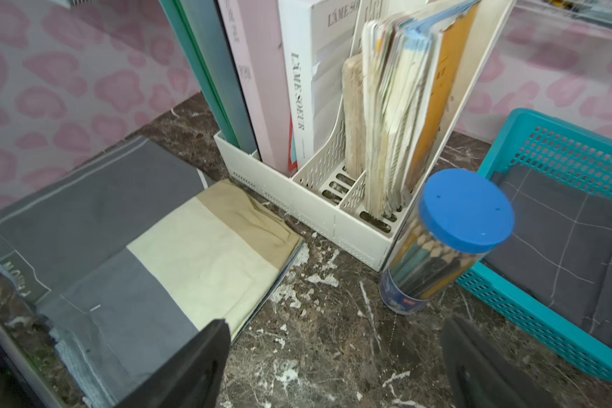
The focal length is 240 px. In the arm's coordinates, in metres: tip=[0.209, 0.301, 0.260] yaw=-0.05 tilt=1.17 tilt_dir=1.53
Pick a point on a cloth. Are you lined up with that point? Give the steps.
Cloth: pixel (564, 257)
Spot straight below the gripper: (335, 385)
Offset right in the image ≈ 0.327 m
Offset up in the image ≈ 0.137 m
Image right, in the arm's axes = (cos(yaw), sin(yaw)) = (cos(-0.05), sin(-0.05)) = (0.999, -0.050)
Image up, in the arm's axes = (-sin(yaw), cos(yaw)) = (0.050, 0.999)
Move = offset right * image right + offset up * image up = 0.327 * (0.999, -0.050) + 0.137 * (0.050, 0.999) = (0.334, 0.121) m
New position = tip + move = (0.209, 0.301) + (0.334, 0.121) = (0.543, 0.422) m
Length of the move = sqrt(0.334^2 + 0.121^2) = 0.355 m
Lined up (within 0.02 m)? 0.355 >= 0.02, so no
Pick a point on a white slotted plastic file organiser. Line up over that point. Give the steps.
White slotted plastic file organiser: pixel (332, 216)
Spot straight below the gripper: (335, 385)
Offset right in the image ≈ -0.005 m
Offset up in the image ≈ 0.174 m
Image right, in the arm's axes = (cos(yaw), sin(yaw)) = (cos(-0.05), sin(-0.05)) = (0.999, -0.050)
Image up, in the arm's axes = (-sin(yaw), cos(yaw)) = (0.050, 0.999)
Move = offset right * image right + offset up * image up = -0.005 * (0.999, -0.050) + 0.174 * (0.050, 0.999) = (0.004, 0.174) m
New position = tip + move = (0.209, 0.301) + (0.004, 0.174) = (0.213, 0.475) m
Length of the move = sqrt(0.004^2 + 0.174^2) = 0.174 m
Lined up before moving (within 0.02 m)? 0.174 >= 0.02, so no
